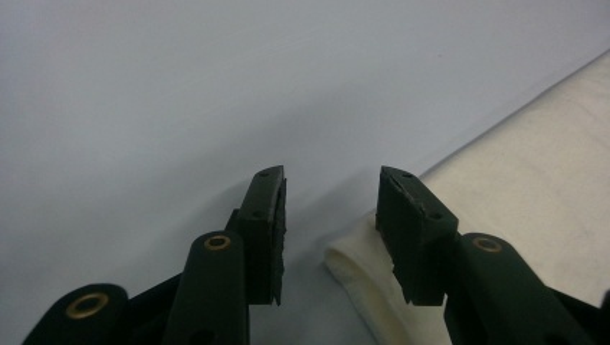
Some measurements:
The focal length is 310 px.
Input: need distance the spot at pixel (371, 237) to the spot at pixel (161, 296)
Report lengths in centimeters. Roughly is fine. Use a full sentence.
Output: As the crow flies, the spot at pixel (371, 237) to the spot at pixel (161, 296) is 7 cm.
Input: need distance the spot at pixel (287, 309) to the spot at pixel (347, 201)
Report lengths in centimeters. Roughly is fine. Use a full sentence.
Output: As the crow flies, the spot at pixel (287, 309) to the spot at pixel (347, 201) is 4 cm.
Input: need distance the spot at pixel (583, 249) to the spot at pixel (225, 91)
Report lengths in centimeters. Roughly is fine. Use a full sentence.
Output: As the crow flies, the spot at pixel (583, 249) to the spot at pixel (225, 91) is 16 cm.
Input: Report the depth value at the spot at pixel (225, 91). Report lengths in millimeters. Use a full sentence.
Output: The camera is separated from the spot at pixel (225, 91) by 138 mm.
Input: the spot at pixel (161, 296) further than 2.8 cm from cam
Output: yes
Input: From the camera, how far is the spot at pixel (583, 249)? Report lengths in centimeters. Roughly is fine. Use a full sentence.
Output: The spot at pixel (583, 249) is at a depth of 12 cm.
